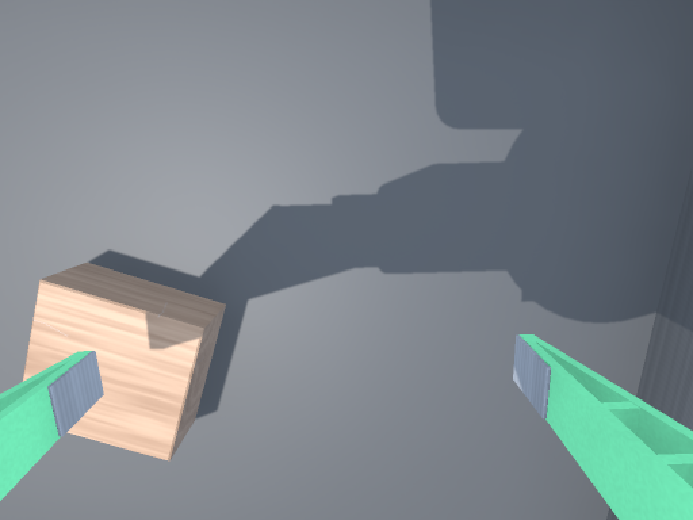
Estimate the camera's range to the block seen at x=134, y=352. I need it in m. 0.122
Less than 0.06m from the camera: is that where the point at x=195, y=339 is? Reply YES or NO. NO
Camera distance of the tray seen at x=356, y=239, in m? 0.138
I'd like the distance from the camera to the point at x=381, y=224. I need it in m. 0.136
What distance is the point at x=334, y=293 from the camera at, in m? 0.141
Between the point at x=218, y=419 and the point at x=114, y=413, what's closest to the camera? point at x=114, y=413
